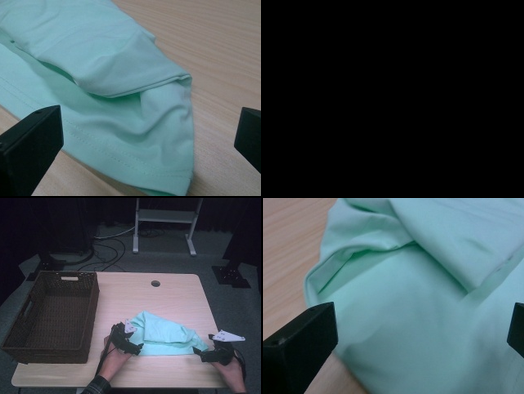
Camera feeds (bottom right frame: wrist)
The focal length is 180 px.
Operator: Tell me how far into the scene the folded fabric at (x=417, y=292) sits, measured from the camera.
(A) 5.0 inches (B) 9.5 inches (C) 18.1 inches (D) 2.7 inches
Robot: (A)
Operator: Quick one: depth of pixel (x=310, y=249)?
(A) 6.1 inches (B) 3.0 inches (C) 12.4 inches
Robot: (A)
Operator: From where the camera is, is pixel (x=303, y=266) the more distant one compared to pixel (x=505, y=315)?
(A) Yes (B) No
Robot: (A)
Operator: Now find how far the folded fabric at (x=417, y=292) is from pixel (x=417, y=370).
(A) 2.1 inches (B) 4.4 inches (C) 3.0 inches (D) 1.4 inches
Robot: (A)
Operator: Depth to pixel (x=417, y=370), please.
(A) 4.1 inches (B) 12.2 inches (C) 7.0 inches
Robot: (A)
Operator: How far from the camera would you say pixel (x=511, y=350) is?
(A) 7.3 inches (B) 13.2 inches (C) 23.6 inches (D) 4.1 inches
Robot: (D)
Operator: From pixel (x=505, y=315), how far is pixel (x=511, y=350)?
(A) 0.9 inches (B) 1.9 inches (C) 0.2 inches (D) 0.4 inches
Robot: (A)
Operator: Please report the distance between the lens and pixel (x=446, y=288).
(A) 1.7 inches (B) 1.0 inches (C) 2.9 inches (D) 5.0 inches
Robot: (D)
